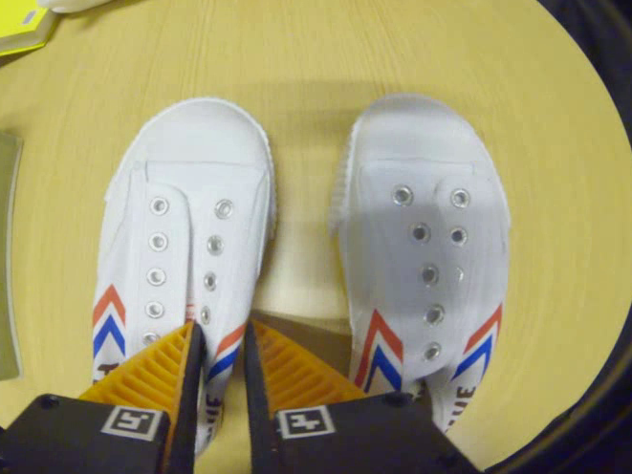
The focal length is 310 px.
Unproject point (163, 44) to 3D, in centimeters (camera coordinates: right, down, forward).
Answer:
(-10.7, -17.2, 17.1)

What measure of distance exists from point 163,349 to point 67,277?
4.34 inches

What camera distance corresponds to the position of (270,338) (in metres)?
0.13

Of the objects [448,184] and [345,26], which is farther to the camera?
[345,26]

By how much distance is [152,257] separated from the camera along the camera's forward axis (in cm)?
12.9

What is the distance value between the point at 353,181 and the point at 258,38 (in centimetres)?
14.5

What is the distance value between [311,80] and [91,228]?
0.18m

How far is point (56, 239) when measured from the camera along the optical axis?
15.4 centimetres

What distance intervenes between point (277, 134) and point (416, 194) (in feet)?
0.28

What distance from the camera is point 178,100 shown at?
0.535 feet

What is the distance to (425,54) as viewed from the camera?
0.566ft

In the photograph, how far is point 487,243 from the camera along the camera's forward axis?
0.13 meters

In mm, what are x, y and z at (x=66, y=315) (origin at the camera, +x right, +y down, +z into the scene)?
(-161, 69, 152)

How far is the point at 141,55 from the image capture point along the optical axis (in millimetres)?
170

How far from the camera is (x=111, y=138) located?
16.1cm

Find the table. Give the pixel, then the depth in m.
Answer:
(302, 60), 0.169 m
